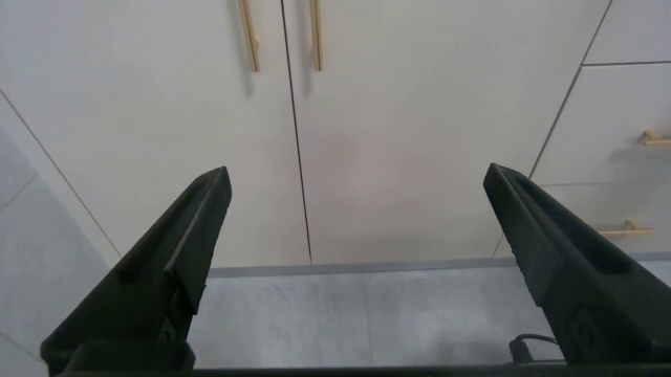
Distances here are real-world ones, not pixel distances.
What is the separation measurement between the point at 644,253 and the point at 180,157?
1.102m

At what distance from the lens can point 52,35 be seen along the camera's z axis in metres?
0.419

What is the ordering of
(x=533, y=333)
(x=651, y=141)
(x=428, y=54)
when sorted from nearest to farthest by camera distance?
(x=428, y=54) < (x=651, y=141) < (x=533, y=333)

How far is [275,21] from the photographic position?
1.373ft

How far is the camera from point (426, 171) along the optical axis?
603 millimetres

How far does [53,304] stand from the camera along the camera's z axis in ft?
1.958

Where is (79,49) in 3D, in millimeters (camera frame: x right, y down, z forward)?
(-327, -183, 432)

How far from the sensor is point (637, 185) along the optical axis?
66.3 centimetres

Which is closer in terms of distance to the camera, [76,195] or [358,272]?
[76,195]

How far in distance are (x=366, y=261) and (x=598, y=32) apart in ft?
1.869

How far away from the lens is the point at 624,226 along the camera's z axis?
749mm

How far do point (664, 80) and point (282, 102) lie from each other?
0.572 m

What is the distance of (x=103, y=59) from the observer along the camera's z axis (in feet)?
1.446

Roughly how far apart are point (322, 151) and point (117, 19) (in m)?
0.319

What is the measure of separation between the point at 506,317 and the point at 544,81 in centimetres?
53.6

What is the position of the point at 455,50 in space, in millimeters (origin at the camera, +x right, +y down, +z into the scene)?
(163, -191, 457)

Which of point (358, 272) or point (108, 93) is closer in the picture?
point (108, 93)

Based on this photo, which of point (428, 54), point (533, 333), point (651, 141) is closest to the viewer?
point (428, 54)

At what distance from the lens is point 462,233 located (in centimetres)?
73.1

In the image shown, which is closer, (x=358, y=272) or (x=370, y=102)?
(x=370, y=102)

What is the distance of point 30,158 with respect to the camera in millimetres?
543

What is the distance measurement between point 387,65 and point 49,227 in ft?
2.047

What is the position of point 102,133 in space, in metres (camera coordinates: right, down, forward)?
(-0.356, -0.091, 0.517)
